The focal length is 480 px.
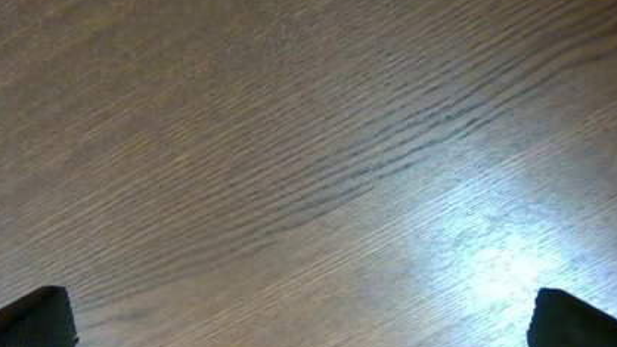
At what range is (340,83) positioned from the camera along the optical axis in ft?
0.738

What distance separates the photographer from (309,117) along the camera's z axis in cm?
22.9

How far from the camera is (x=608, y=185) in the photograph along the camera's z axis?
0.263 meters

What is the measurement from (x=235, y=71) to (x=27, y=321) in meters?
0.154

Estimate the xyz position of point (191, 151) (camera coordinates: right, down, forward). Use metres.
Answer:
(-0.056, -0.011, 0.229)

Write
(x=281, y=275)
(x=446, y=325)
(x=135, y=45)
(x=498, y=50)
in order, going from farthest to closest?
(x=446, y=325), (x=281, y=275), (x=498, y=50), (x=135, y=45)

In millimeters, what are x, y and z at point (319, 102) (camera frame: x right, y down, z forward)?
(5, -34, 227)

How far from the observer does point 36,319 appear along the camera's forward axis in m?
0.084

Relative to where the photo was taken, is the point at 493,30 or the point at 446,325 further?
the point at 446,325

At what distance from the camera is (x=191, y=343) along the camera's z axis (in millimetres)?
270

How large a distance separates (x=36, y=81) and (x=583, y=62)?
0.854 feet

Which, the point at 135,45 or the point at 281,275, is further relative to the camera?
the point at 281,275

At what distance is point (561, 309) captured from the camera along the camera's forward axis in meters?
0.088

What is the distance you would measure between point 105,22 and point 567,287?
0.934ft

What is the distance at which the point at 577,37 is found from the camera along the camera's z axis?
230mm

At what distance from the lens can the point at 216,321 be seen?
266 millimetres

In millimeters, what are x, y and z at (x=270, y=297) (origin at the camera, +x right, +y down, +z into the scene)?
(-21, 67, 264)

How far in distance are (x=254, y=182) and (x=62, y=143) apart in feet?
0.302

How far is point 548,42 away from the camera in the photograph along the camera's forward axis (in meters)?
0.229

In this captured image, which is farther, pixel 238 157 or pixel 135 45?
pixel 238 157

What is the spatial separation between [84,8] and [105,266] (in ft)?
0.420

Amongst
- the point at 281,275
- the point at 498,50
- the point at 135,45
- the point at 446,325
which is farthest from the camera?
the point at 446,325

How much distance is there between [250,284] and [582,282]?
0.191m
